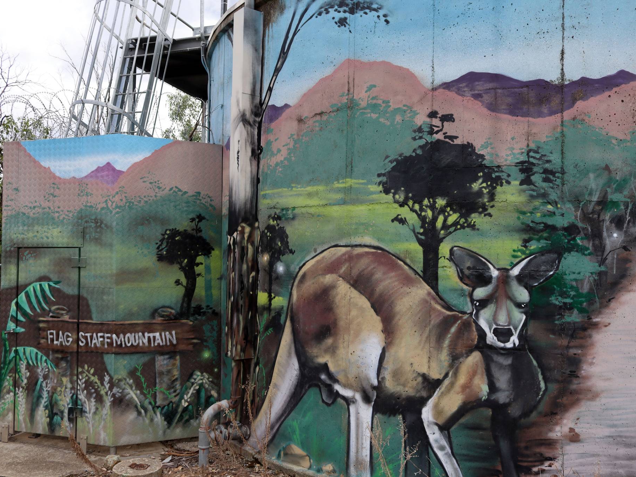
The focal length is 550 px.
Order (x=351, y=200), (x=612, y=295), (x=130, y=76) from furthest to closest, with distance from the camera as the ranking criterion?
(x=130, y=76) → (x=351, y=200) → (x=612, y=295)

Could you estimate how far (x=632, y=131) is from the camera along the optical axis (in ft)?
14.6

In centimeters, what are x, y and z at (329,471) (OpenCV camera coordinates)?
(11, 231, 541)

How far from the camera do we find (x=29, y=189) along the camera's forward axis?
24.1 feet

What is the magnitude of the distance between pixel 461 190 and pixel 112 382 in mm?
4819

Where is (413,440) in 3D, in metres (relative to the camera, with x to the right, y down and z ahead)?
(0.86, 1.83, 4.93)

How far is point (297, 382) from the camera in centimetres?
570

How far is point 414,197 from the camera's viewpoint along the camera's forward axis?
16.5ft

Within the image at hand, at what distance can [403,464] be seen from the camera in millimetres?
4842

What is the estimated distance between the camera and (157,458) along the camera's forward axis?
21.5ft

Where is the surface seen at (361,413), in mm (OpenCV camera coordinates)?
(413, 1676, 5212)

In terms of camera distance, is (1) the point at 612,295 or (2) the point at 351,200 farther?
(2) the point at 351,200

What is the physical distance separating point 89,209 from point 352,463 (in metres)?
4.46

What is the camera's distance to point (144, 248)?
6.97 metres

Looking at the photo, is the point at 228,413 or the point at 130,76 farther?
the point at 130,76

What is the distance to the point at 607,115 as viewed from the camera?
449cm

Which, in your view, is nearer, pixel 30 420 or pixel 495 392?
pixel 495 392

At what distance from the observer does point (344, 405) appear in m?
5.32

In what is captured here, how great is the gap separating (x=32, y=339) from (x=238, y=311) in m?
3.00

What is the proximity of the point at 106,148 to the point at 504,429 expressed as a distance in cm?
555

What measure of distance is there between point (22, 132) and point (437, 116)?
13321 mm

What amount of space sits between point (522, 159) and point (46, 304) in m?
6.06

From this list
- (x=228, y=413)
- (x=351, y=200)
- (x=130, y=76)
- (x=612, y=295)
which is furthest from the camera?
(x=130, y=76)
